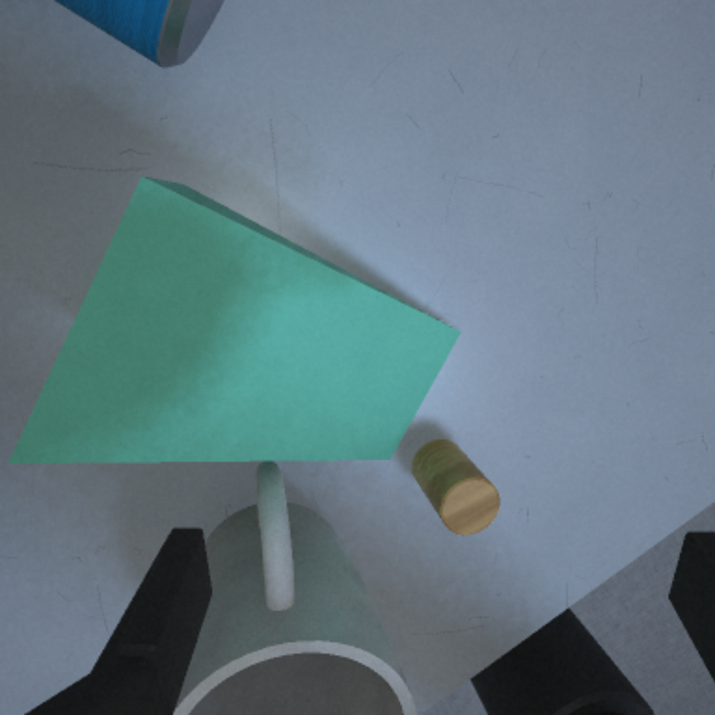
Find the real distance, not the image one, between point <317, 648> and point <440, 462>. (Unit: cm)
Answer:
11.0
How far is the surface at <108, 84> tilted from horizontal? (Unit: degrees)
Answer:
0
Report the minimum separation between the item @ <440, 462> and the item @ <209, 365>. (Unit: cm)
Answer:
1.0
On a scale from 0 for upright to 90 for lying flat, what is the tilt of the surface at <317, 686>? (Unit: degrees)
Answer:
5
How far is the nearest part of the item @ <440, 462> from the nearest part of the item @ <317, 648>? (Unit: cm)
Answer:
4.2
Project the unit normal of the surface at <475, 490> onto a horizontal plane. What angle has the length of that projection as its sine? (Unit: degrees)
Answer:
2
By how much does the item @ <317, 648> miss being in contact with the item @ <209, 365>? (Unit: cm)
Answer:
0.5
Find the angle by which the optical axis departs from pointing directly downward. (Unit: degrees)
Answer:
19
